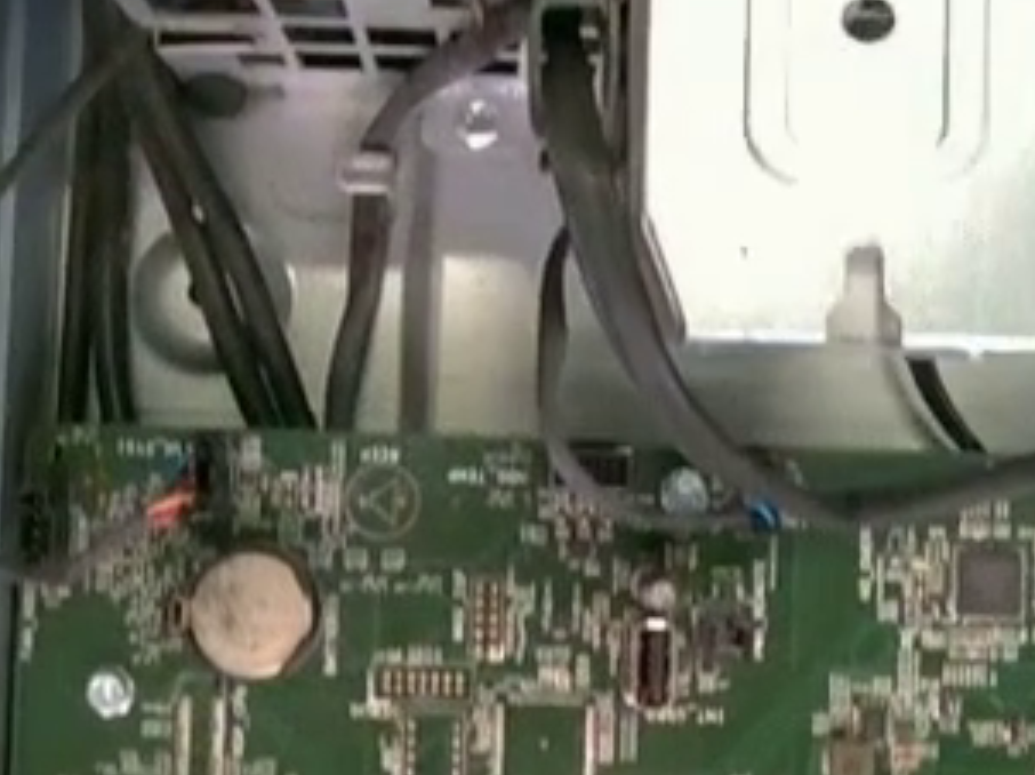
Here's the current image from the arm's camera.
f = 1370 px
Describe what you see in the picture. A green circuit board with a round coin battery and small components sits below dark cables and pale metal panels.
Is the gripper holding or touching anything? No gripper is visible
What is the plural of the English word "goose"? Geese
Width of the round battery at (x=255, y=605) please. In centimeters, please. 2.1
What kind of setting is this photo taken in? Inside an open electronics case
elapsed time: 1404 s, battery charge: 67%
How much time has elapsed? 1404 s
